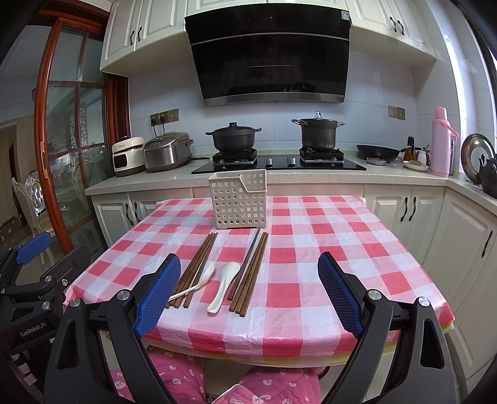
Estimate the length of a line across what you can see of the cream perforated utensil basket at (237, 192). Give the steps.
Physical span ≈ 14.0 cm
Opposite edges: (212, 200), (265, 198)
Span in the image = √((265 - 212)² + (200 - 198)²) = 53 px
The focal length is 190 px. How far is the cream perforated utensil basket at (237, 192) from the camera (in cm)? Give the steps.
Distance from the camera = focal length · physical span / span in the image = 190 · 14.0 / 53 = 50.2 cm
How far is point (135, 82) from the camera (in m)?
1.133
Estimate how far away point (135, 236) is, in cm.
51.5
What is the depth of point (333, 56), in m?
0.767
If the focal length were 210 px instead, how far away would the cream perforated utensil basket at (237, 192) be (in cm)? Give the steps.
Distance from the camera = focal length · physical span / span in the image = 210 · 14.0 / 53 = 55.5 cm
